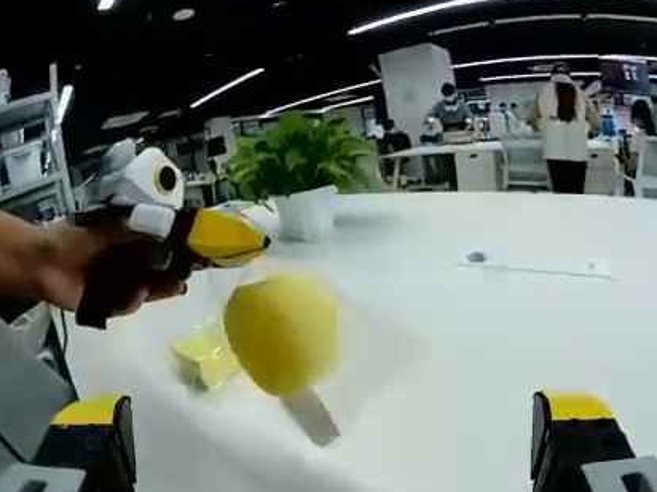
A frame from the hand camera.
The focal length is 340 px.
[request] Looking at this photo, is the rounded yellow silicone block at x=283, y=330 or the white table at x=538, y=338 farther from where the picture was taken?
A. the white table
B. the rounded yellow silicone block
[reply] A
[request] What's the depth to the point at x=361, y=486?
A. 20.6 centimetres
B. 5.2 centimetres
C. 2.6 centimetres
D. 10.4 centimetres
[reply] A
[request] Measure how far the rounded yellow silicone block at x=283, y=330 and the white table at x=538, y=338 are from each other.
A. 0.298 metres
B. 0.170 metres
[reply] A
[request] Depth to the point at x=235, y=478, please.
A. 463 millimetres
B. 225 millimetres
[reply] B
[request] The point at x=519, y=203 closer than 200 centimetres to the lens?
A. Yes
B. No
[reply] A
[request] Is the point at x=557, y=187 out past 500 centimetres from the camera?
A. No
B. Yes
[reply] A
